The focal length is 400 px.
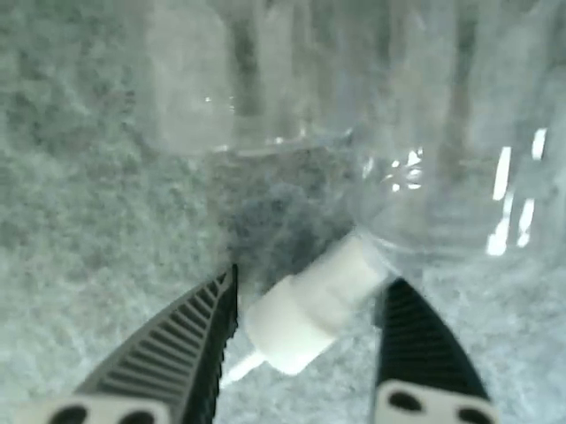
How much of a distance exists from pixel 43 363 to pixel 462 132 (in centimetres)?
14.6

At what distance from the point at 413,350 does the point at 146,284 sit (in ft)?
0.262

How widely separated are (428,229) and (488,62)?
48 mm

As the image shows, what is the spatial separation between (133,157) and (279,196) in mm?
41

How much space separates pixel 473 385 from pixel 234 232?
71 millimetres

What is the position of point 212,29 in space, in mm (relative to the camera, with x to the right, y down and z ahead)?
(-16, -44, 96)

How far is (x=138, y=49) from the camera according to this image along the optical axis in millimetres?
98

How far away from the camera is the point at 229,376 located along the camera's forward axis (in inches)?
5.45

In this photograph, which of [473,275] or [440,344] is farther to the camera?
[473,275]

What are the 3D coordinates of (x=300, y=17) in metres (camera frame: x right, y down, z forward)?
(0.005, -0.048, 0.097)

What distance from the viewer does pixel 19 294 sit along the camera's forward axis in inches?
4.70

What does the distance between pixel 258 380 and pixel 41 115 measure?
10.6 centimetres

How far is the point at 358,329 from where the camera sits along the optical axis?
0.135 metres

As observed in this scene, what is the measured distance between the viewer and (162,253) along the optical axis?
120mm

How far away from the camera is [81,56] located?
0.319ft

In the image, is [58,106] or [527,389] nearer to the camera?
[58,106]

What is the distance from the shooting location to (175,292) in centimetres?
12.6

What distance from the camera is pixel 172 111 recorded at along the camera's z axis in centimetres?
10.2

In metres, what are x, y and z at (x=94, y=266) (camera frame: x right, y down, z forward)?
(-0.056, 0.015, 0.120)

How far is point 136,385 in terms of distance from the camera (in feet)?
0.262
